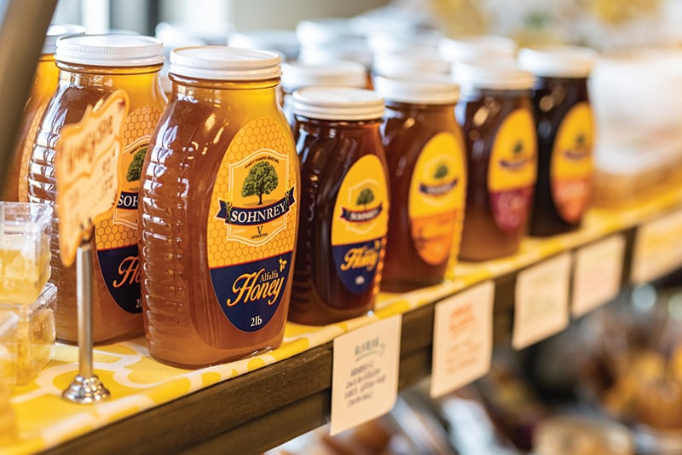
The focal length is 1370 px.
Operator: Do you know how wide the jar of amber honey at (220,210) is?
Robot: The breadth of the jar of amber honey at (220,210) is about 3.6 in.
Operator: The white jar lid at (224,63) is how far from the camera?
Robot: Seen from the camera, the white jar lid at (224,63) lies at a depth of 30.9 in.
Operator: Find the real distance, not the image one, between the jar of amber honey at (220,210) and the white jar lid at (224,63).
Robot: The distance of the jar of amber honey at (220,210) from the white jar lid at (224,63) is about 3.3 in.
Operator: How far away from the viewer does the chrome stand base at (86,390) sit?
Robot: In this image, the depth of the chrome stand base at (86,390) is roughly 30.3 in.
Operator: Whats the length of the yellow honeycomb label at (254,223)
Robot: Lengthwise, the yellow honeycomb label at (254,223) comes in at around 5.0 in.
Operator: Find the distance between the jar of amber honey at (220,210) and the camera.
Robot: In this image, the depth of the jar of amber honey at (220,210) is roughly 31.0 in.
